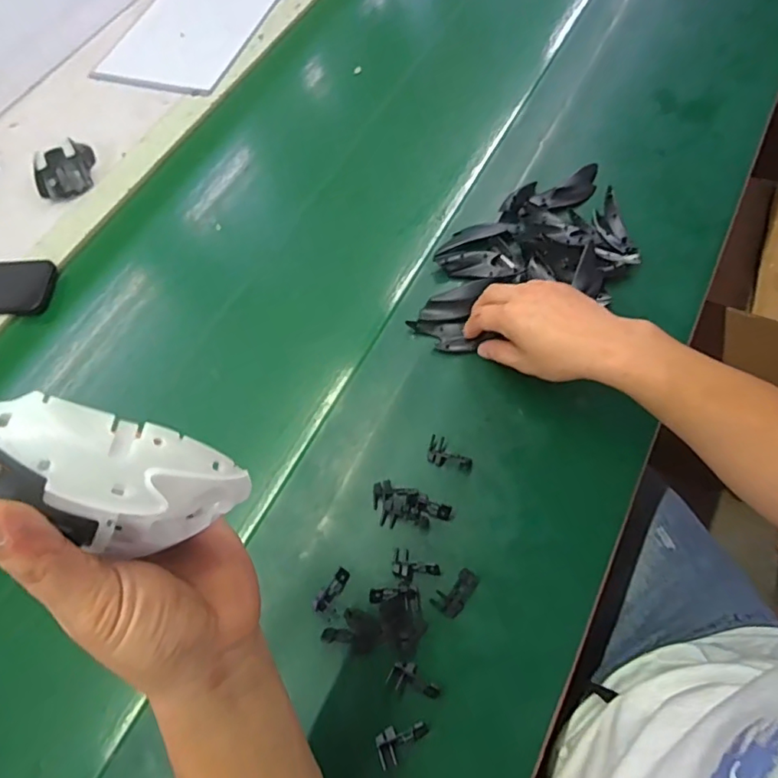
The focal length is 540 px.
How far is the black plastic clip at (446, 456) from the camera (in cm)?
53.2
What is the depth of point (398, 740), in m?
0.424
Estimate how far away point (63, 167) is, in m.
0.706
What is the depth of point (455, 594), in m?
0.472
